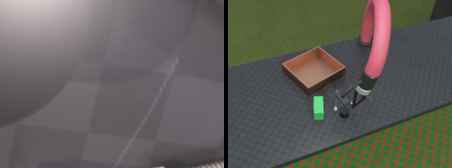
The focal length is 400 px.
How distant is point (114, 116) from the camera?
4.16 inches

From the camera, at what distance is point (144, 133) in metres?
0.110

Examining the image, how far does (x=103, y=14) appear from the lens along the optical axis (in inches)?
3.79

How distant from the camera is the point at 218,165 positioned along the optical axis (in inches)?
4.42

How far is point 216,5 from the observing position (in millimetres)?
93

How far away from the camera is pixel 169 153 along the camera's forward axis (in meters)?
0.114

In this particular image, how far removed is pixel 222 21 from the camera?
0.105 meters

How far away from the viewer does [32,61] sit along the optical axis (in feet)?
0.220
